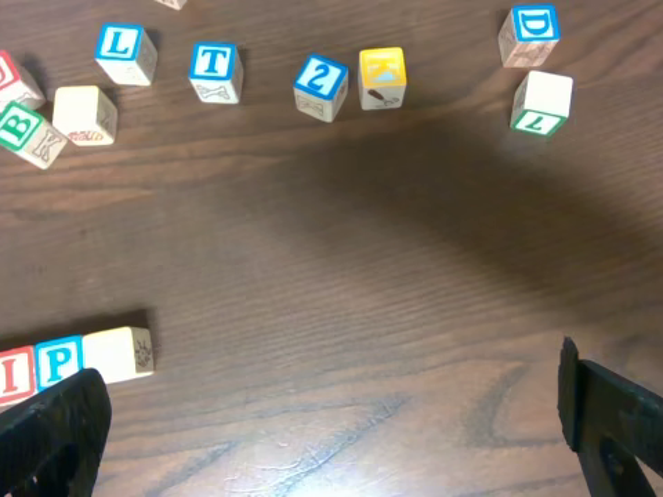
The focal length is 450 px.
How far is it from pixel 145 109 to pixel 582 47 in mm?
339

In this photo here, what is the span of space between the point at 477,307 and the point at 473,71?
180 millimetres

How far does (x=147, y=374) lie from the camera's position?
292mm

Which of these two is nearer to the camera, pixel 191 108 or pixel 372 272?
pixel 372 272

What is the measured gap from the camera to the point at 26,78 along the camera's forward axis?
0.327 meters

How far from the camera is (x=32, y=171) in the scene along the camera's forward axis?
327mm

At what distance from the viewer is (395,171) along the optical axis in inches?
12.71

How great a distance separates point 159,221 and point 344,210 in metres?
0.131

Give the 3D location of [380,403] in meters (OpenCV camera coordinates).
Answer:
(0.031, 0.099, 0.287)

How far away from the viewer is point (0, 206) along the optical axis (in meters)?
0.321

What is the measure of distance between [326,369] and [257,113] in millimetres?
192

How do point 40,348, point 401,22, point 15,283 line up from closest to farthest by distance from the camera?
point 40,348
point 15,283
point 401,22

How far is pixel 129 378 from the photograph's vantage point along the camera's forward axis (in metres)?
0.266

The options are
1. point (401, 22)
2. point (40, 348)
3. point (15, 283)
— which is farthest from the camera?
point (401, 22)

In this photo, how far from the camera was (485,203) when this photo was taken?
316 mm

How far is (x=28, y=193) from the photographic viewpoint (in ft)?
1.059

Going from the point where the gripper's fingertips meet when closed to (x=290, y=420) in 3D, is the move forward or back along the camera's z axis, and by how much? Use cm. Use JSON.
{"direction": "forward", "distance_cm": 19.0}

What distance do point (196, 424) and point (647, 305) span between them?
307mm

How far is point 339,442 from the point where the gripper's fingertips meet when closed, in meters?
0.207

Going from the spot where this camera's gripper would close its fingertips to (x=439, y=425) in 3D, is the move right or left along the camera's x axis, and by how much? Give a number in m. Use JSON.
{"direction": "right", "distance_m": 0.069}

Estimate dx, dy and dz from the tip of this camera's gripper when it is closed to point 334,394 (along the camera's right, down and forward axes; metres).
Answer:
(0.003, 0.059, 0.194)

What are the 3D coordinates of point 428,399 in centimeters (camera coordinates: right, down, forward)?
(6.2, 9.7, 28.7)

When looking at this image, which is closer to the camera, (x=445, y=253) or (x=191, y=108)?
(x=445, y=253)

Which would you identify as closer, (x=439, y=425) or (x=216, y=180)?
(x=439, y=425)

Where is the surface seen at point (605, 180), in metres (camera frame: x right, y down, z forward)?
(0.197, -0.049, 0.320)

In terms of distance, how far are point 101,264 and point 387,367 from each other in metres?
0.208

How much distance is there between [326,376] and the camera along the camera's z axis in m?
0.291
